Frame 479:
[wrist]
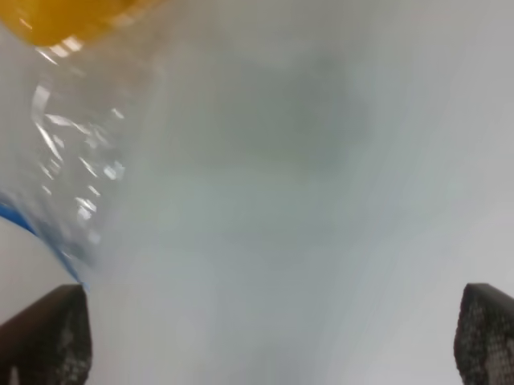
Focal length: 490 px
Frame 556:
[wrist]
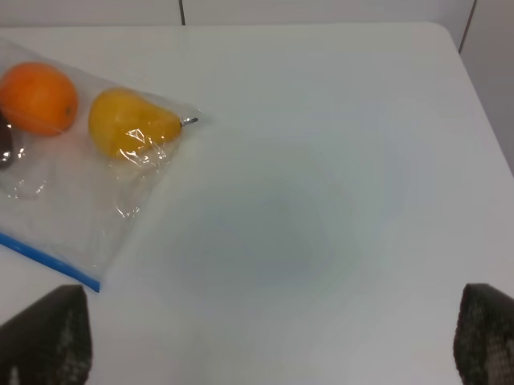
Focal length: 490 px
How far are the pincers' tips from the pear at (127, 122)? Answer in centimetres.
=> 41
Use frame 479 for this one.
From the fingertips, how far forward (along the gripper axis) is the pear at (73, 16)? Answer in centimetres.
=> 20
